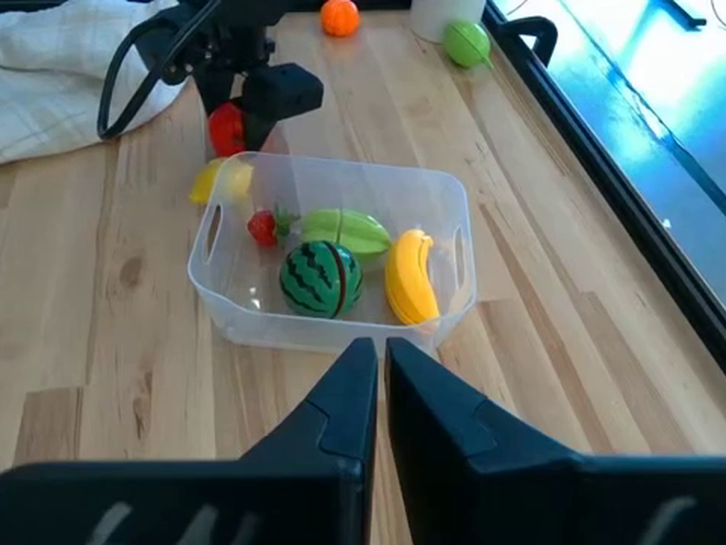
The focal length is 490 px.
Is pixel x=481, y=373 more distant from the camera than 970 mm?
no
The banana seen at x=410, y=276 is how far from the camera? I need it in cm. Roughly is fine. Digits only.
39
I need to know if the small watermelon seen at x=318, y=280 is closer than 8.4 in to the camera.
no
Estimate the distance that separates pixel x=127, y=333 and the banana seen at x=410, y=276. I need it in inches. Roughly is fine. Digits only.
9
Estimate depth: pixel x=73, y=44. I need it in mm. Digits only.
543
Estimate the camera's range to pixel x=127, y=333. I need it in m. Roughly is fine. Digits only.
0.38
